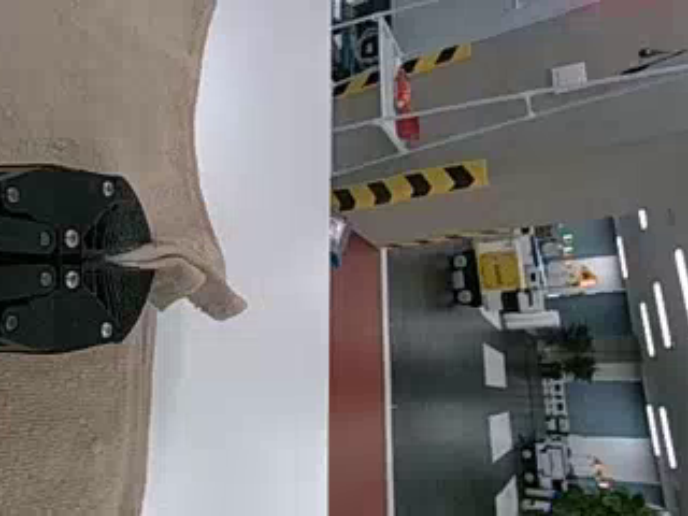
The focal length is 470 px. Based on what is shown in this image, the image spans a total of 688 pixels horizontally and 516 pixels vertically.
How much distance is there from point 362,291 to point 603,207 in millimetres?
1354

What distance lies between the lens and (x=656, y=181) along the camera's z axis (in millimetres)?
2150

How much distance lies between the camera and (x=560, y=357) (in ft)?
41.253

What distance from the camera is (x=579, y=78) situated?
198.4cm

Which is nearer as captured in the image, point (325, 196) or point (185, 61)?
point (185, 61)

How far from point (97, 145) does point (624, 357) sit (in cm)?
1406.4

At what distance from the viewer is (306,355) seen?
17.64 inches

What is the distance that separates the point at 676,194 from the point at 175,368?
262.4cm

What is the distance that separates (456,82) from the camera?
2.230 meters

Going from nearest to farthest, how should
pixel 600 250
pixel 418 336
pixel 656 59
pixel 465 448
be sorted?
pixel 656 59 < pixel 418 336 < pixel 465 448 < pixel 600 250

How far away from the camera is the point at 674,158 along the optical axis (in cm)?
195.2

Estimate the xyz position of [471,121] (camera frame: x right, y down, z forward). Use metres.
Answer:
(0.569, -0.615, 2.142)

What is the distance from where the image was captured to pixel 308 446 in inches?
17.12

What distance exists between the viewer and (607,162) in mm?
1975

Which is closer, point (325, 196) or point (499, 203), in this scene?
point (325, 196)

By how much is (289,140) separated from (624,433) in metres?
14.098

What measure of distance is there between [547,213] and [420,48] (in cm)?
107.4

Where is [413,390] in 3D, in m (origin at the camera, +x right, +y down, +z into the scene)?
(0.510, 0.987, 3.531)

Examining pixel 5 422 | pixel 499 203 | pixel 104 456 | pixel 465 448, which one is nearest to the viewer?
pixel 5 422

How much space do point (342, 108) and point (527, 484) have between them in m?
7.905

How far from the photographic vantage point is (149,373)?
0.267 m

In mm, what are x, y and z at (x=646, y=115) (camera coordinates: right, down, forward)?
(1137, -542, 1840)

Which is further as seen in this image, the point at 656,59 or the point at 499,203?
the point at 499,203
